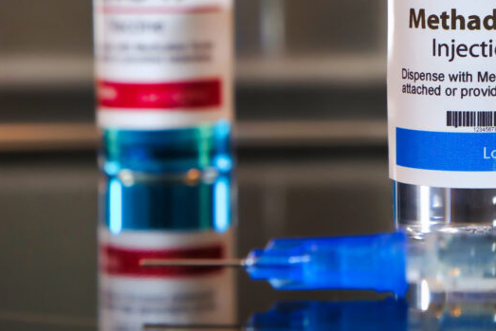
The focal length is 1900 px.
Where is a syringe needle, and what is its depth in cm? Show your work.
Location: (192, 262)
Edges: (140, 263), (245, 262)
Span in pixels = sqrt((245 - 140)^2 + (263 - 262)^2) = 105 px
Physical span ≈ 1.3 cm
Depth = focal length * physical span / span in pixels = 1900 * 1.3 / 105 = 23.5 cm
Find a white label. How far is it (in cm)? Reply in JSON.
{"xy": [471, 88], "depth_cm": 25.1}
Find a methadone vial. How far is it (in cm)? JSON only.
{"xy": [472, 34], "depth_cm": 25.0}
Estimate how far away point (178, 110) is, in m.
0.31
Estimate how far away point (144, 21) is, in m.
0.31
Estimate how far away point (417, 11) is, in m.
0.25
